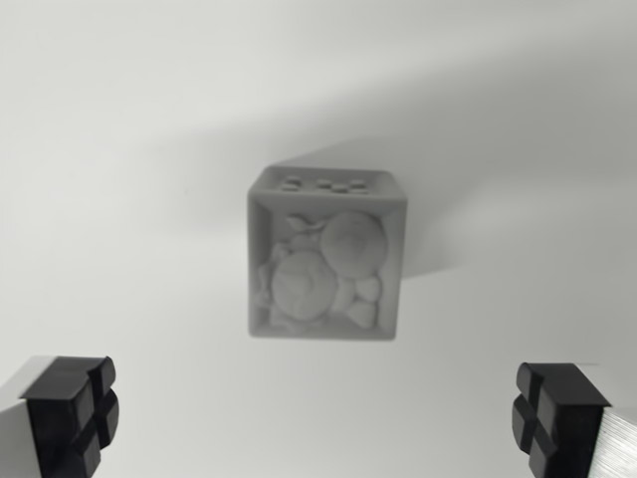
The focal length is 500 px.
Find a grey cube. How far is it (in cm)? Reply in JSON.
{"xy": [325, 228], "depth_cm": 17.6}
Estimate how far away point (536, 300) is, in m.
0.236
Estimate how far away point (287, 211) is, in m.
0.173
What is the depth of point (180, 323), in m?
0.239
